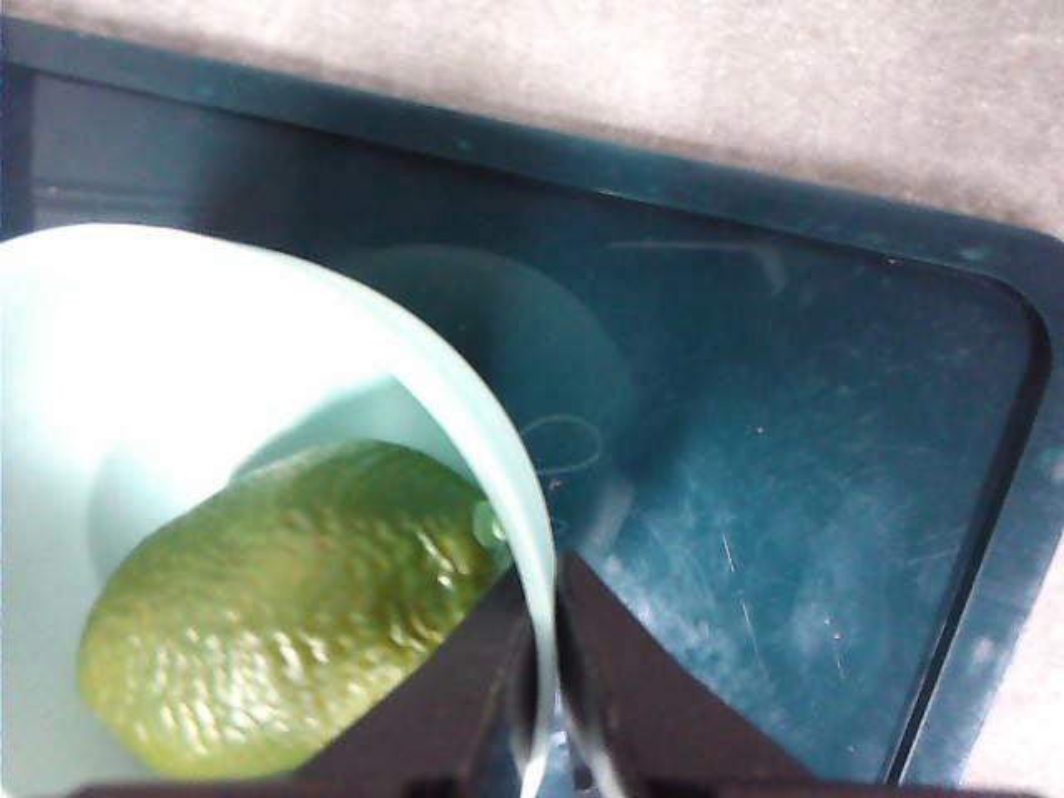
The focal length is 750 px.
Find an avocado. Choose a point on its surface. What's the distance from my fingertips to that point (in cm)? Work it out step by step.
Where the fingertips would meet: at (551, 576), depth ≈ 12.3 cm
Avocado: at (291, 617), depth ≈ 11.4 cm
Forward = object depth − fingertip depth = 11.4 − 12.3 = -0.9 cm
Right of the fingertips ≈ -4.0 cm
Down from the fingertips ≈ 0.4 cm
Total distance = √(forward² + right² + down²) = √((-0.9)² + (-4.0)² + 0.4²) = 4.1 cm
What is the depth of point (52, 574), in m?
0.136
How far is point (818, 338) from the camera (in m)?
0.150
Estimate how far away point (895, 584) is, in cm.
15.6
